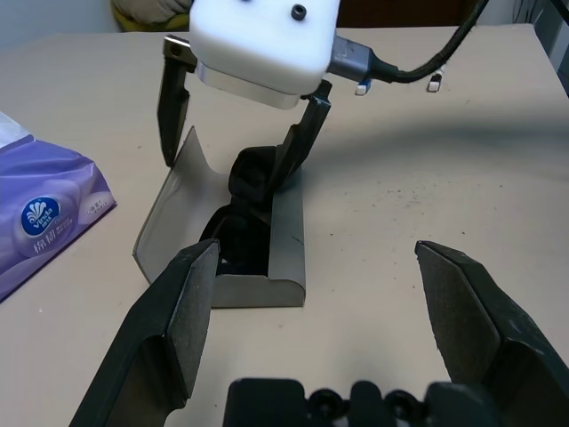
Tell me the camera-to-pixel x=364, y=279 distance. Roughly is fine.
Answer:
21 centimeters
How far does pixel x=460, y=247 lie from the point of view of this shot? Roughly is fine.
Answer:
23 centimeters
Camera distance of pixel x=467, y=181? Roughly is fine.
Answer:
28 centimeters
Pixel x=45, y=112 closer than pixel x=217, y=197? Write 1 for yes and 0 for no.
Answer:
0
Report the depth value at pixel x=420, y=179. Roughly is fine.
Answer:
29 centimeters
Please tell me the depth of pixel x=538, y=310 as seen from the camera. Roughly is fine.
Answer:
18 centimeters
